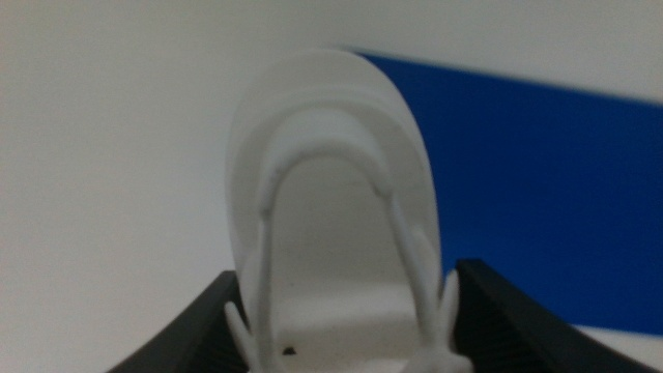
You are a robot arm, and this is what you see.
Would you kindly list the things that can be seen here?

There is a rounded white object, a flat blue rectangle, a pale surface and the dark parts of a gripper.

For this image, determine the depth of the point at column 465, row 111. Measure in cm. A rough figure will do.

roughly 18 centimetres

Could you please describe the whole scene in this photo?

A rounded white object with a raised, arched rim fills the middle of the view, close to the camera, with dark gripper parts on either side of it at the bottom. Behind it is a plain, pale surface with a flat blue rectangular area on the right. The picture is dim and rather blurry.

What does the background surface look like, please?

A plain, pale whitish surface

